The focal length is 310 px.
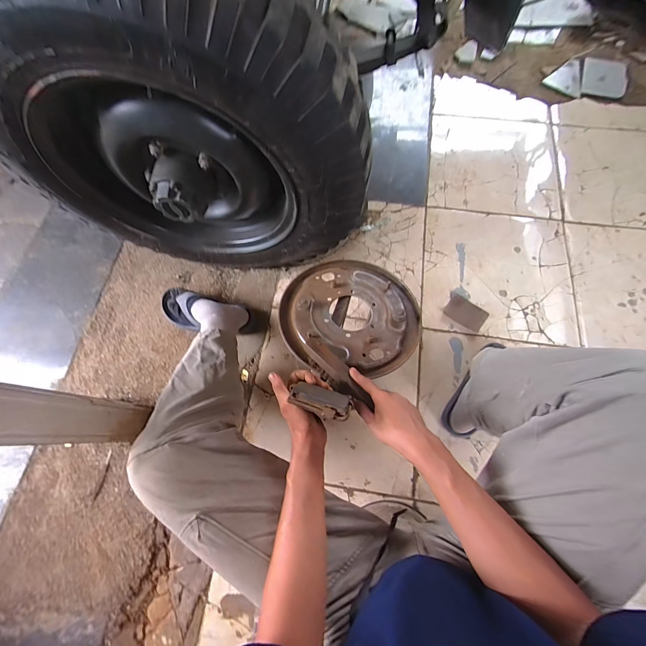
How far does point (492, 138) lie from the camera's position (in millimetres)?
1052

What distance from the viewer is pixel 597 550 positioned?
312mm

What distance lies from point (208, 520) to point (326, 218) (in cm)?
52.6

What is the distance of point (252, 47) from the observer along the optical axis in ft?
1.12

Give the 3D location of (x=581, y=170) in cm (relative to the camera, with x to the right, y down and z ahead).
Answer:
(78.3, -46.2, 94.6)

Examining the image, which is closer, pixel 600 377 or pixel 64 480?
pixel 600 377

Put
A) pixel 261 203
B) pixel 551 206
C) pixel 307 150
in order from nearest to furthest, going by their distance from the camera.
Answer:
1. pixel 307 150
2. pixel 261 203
3. pixel 551 206

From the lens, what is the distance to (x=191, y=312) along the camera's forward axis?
77.2 cm

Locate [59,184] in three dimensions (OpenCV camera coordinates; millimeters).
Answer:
(-503, -265, 597)

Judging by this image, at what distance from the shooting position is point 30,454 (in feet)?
2.46

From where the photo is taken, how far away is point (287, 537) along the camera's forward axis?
0.38 metres

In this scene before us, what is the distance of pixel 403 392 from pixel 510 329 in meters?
0.34

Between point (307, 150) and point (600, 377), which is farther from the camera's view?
point (307, 150)

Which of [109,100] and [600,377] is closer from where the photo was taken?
[600,377]

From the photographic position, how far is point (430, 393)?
0.76 meters

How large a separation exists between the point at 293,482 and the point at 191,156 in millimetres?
568

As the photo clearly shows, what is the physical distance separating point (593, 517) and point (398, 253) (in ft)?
2.37

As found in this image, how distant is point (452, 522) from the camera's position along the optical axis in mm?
378

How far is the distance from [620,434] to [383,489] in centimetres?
48.7

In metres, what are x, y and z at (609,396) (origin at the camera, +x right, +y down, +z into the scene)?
(0.287, 0.074, 0.312)

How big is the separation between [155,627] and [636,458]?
846mm

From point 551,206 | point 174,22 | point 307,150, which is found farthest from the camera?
point 551,206

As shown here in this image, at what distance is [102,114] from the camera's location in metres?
0.50
